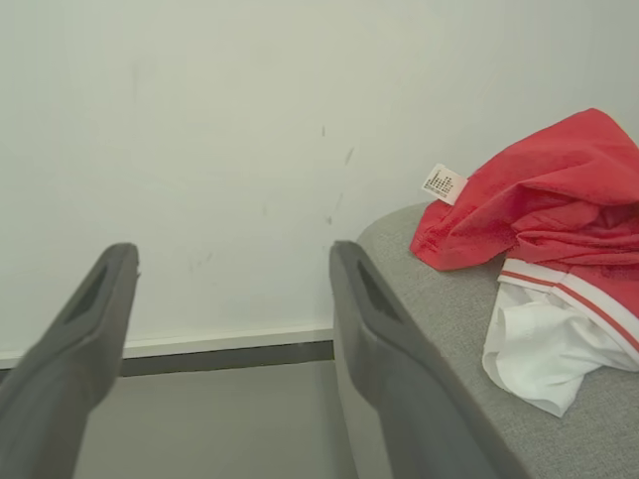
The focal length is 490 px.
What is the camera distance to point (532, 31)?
0.609m

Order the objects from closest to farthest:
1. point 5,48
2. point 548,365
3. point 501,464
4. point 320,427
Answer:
point 501,464 < point 548,365 < point 5,48 < point 320,427

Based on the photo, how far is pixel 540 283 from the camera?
0.341m

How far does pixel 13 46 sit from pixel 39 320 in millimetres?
418

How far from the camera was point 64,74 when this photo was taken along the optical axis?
56.2cm

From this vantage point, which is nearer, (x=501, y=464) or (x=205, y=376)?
(x=501, y=464)

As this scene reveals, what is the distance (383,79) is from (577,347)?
16.50 inches

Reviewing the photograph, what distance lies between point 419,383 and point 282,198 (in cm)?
60.4

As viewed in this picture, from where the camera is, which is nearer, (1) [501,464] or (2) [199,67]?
(1) [501,464]

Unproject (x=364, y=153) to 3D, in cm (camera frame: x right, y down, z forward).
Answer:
(5.7, -11.5, 65.4)

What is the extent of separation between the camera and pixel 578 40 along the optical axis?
61.9 centimetres

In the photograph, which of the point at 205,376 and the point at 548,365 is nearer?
the point at 548,365

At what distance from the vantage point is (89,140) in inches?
23.64

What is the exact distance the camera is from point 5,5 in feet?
1.698

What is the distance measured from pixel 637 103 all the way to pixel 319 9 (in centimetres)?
42.4

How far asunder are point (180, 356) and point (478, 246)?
0.554 metres

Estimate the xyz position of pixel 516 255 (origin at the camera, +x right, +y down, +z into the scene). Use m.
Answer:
(0.138, 0.012, 0.363)

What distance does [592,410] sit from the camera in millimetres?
278

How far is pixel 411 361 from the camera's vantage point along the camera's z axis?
0.257ft

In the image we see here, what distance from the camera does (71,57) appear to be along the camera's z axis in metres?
0.553

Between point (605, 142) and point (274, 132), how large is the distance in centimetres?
37.6

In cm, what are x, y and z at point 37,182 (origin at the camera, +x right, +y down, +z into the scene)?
(-39.1, -7.9, 61.6)

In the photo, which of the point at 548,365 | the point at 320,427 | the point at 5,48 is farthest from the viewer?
the point at 320,427
